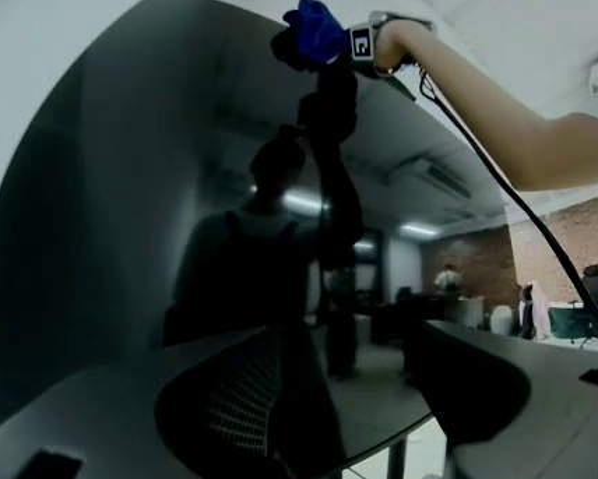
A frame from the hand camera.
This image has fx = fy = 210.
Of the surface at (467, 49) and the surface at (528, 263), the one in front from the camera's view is the surface at (467, 49).
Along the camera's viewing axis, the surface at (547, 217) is 2205 millimeters out.
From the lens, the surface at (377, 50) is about 219 millimeters away.
